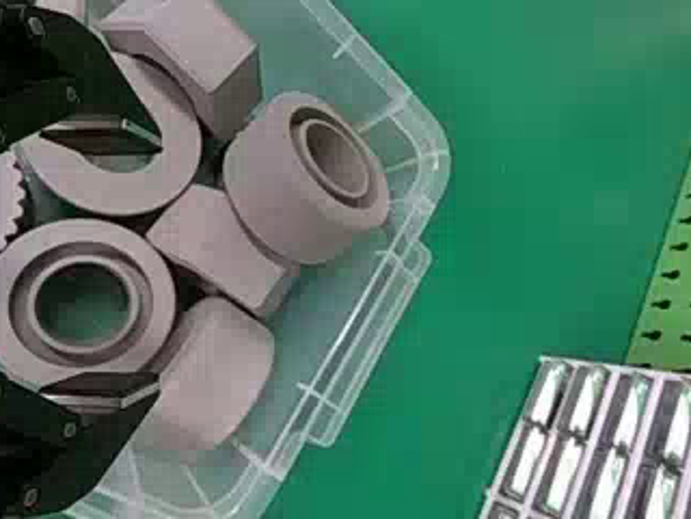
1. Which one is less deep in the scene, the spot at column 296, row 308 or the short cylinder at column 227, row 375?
the short cylinder at column 227, row 375
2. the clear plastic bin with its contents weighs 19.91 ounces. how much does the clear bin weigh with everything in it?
19.91 ounces
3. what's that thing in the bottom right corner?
it's a light-colored grid-like tray with rows of shiny, silvery rectangular slots.
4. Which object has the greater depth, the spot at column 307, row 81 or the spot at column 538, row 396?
the spot at column 538, row 396
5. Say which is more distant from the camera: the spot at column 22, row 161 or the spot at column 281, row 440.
the spot at column 22, row 161
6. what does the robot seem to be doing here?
it looks like the gripper is reaching in to pick a part out of a bin.
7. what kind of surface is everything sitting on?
everything is on a plain, smooth green surface.
